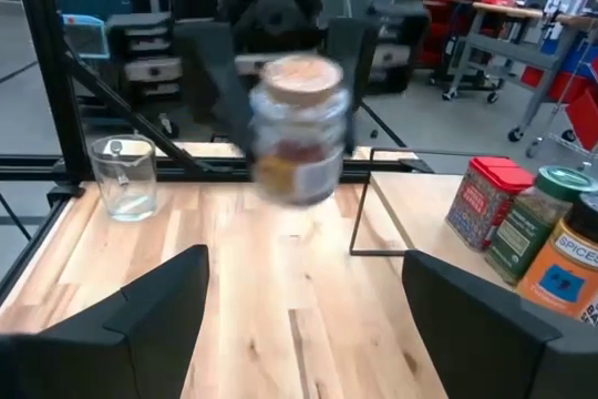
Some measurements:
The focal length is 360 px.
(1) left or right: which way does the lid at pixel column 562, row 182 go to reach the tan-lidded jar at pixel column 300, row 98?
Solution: Left.
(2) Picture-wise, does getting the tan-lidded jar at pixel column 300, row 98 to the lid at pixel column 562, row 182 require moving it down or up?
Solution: Down.
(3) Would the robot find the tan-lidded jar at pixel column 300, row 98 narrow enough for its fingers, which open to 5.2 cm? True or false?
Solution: True.
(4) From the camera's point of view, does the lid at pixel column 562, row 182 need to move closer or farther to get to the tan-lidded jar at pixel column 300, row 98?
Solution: Closer.
